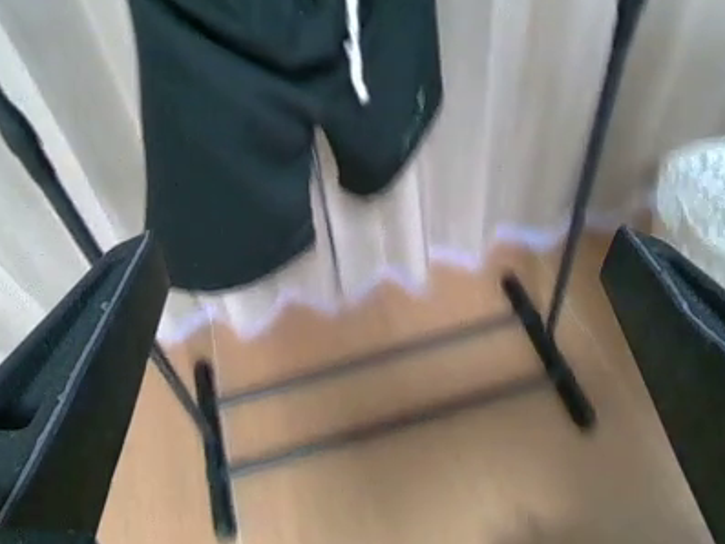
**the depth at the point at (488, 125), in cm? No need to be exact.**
The estimated depth of the point at (488, 125) from the camera is 125 cm.

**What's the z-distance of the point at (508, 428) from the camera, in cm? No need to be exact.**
The z-distance from the camera to the point at (508, 428) is 127 cm.

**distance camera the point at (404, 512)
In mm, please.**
The point at (404, 512) lies at roughly 1172 mm from the camera.

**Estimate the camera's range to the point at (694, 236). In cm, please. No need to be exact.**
The camera sees the point at (694, 236) at a depth of 111 cm.

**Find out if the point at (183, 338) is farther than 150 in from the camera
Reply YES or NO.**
NO

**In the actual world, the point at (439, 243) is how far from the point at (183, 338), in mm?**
The point at (183, 338) lies at a distance from the point at (439, 243) of about 694 mm.

